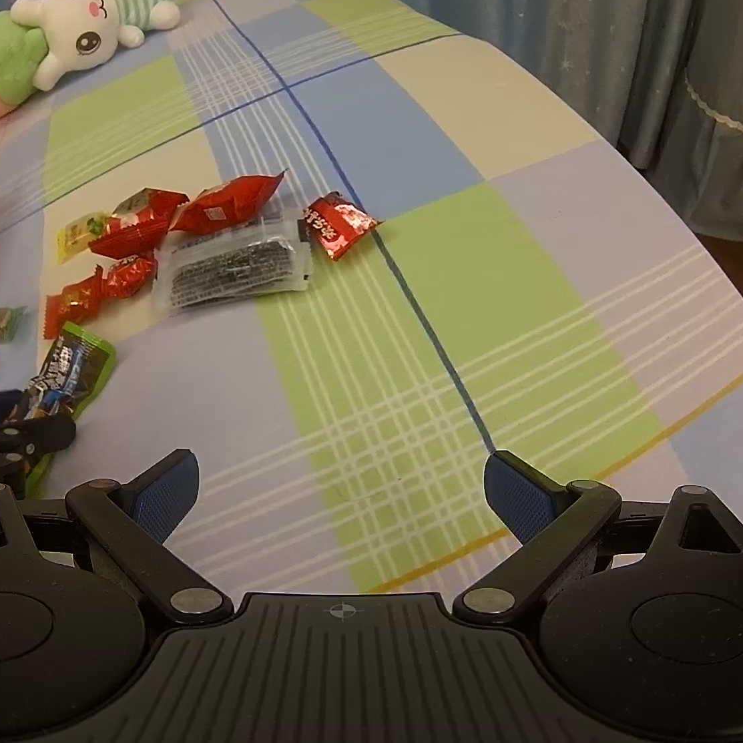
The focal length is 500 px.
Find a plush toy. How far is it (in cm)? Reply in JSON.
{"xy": [11, 54], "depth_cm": 39.8}
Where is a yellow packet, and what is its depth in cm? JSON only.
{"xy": [74, 237], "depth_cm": 30.3}
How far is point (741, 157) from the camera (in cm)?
84.1
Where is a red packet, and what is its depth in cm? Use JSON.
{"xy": [222, 207], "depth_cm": 26.7}
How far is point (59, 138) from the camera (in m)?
0.402
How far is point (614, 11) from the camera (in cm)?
84.6
